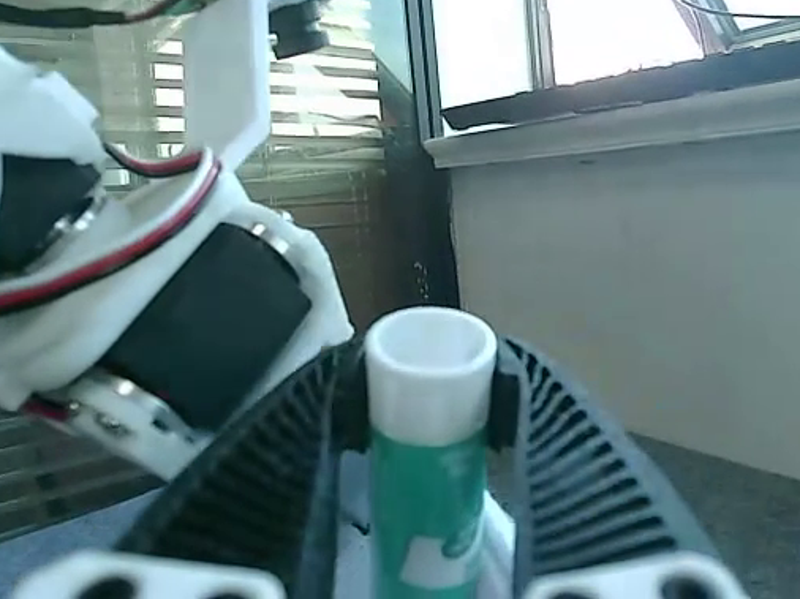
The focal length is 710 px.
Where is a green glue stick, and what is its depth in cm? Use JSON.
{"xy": [432, 354], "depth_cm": 12.4}
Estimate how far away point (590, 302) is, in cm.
64.0
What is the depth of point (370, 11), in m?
0.791
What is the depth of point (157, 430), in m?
0.132
